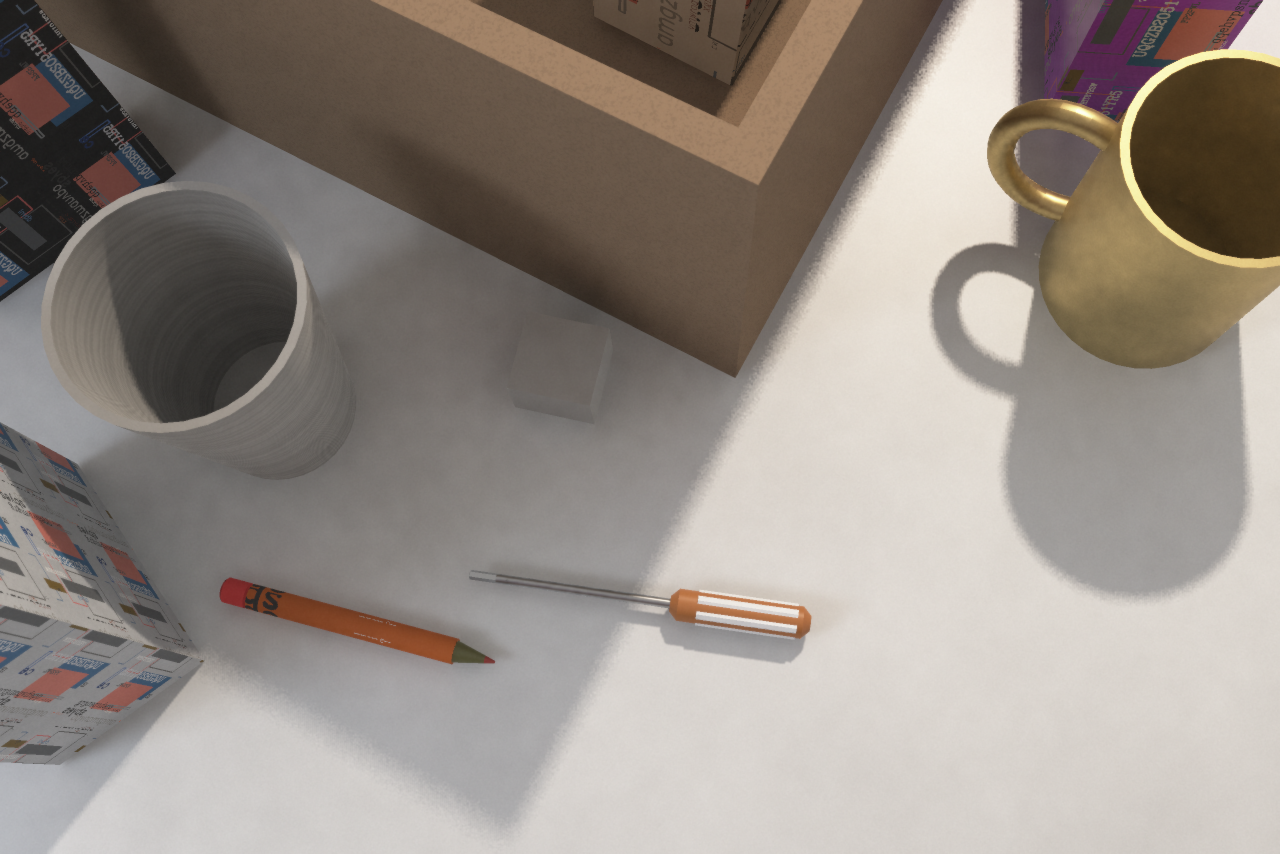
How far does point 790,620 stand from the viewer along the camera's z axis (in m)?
0.478

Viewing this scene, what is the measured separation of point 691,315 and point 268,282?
0.496ft

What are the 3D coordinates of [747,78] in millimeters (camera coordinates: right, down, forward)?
(44, -143, 547)

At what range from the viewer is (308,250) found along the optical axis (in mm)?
536

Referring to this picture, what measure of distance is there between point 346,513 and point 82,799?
13.8 centimetres

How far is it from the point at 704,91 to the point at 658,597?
0.688ft

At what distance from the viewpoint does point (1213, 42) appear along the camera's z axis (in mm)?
480

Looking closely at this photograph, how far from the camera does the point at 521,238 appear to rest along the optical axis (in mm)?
494

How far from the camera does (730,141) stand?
1.168 ft

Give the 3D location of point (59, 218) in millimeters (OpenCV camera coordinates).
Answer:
(-227, -81, 519)

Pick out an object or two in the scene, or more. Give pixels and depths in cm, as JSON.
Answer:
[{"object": "screwdriver", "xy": [690, 606], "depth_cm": 48.1}, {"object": "mug", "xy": [1187, 181], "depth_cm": 51.2}]

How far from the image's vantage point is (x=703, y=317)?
471 millimetres

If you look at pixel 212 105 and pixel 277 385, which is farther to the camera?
pixel 212 105

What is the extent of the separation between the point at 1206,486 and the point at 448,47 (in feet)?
1.054

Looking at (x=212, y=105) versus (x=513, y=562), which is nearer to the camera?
(x=513, y=562)

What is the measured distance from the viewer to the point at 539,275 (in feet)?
1.722

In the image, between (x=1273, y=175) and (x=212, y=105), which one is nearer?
(x=1273, y=175)

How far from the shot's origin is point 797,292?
0.525 metres
